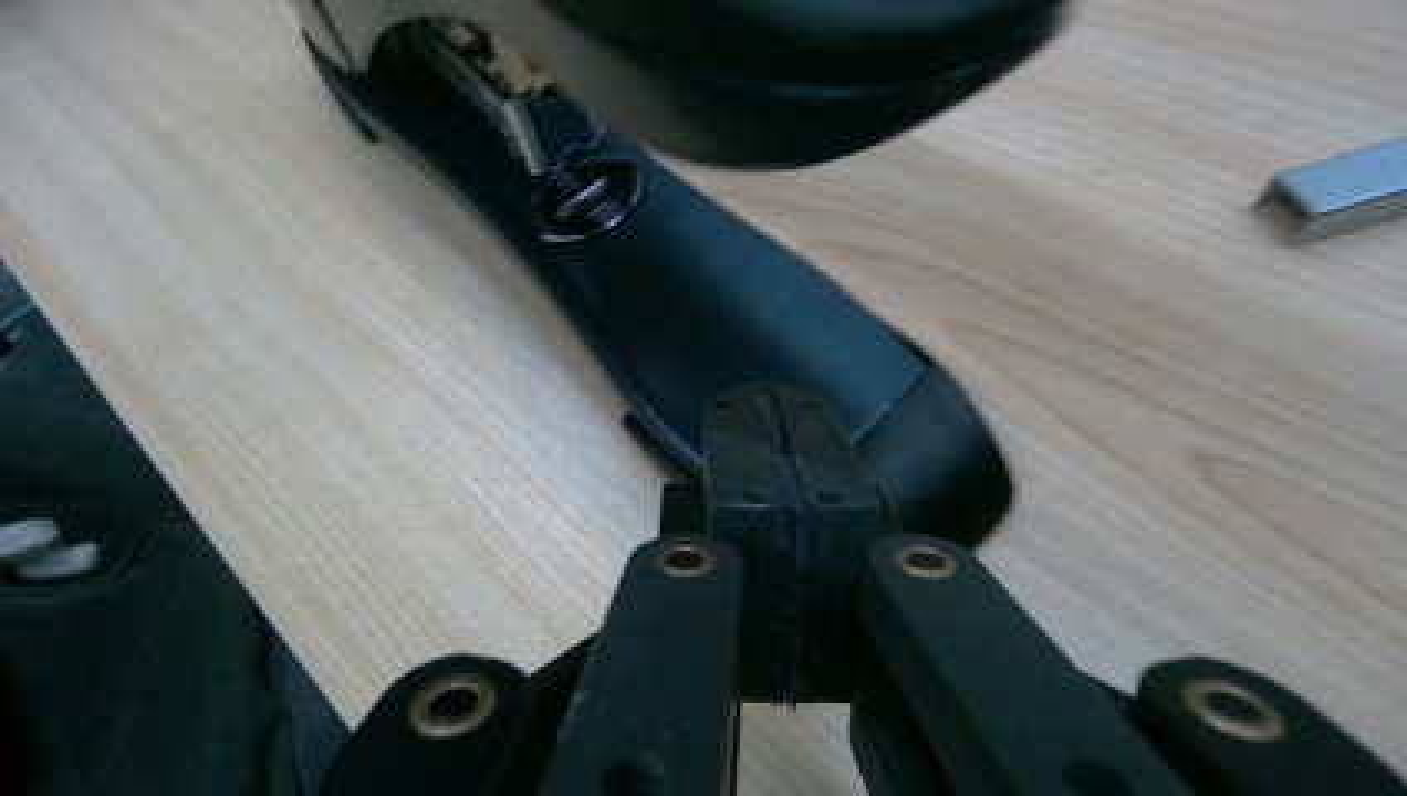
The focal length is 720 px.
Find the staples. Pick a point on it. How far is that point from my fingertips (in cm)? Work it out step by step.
Where the fingertips would meet: pixel (759, 439), depth ~ 11.2 cm
Staples: pixel (1338, 187), depth ~ 14.6 cm
Forward = object depth - fingertip depth = 14.6 - 11.2 = 3.4 cm
Right of the fingertips ~ 12.1 cm
Down from the fingertips ~ -4.9 cm
Straight-line distance = sqrt(forward**2 + right**2 + down**2) = sqrt(3.4**2 + 12.1**2 + (-4.9)**2) = 13.5 cm
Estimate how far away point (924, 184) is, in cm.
17.4
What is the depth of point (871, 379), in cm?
13.5
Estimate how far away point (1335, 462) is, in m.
0.13
